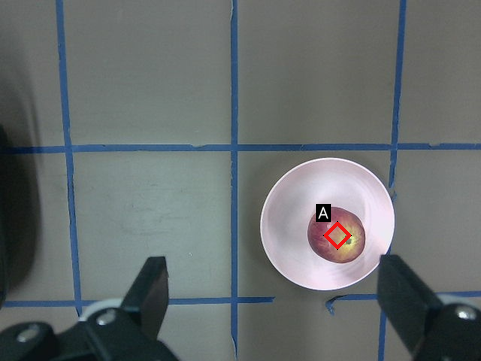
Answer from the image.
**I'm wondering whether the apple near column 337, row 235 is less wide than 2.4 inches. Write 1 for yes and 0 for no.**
0

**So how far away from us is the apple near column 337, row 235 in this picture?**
18.3 inches

